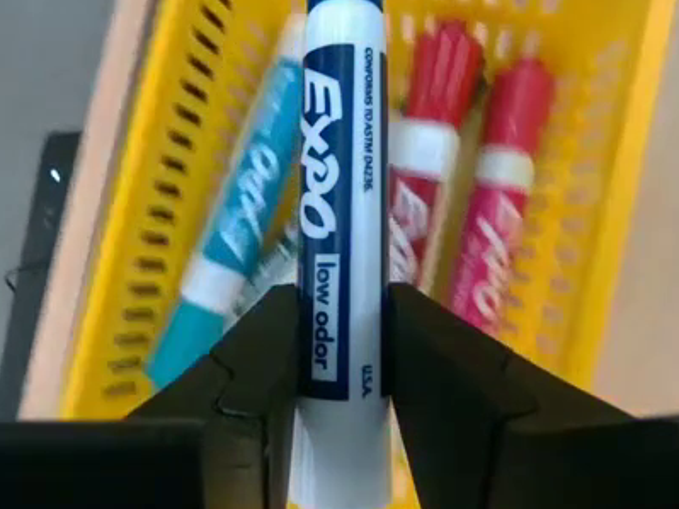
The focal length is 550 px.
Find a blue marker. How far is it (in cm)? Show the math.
Position in the image: (225, 259)
Edges: (223, 199), (271, 218)
Size in pixels = √((271 - 223)² + (218 - 199)²) = 52 px
Physical size ≈ 1.5 cm
Depth = focal length × physical size / size in pixels = 550 × 1.5 / 52 = 15.9 cm
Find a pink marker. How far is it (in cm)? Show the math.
Position in the image: (519, 106)
Edges: (474, 187), (524, 198)
Size in pixels = √((524 - 474)² + (198 - 187)²) = 51 px
Physical size ≈ 1.3 cm
Depth = focal length × physical size / size in pixels = 550 × 1.3 / 51 = 14.0 cm
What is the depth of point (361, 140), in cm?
9.8
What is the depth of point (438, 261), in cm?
15.1
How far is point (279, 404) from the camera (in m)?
0.069
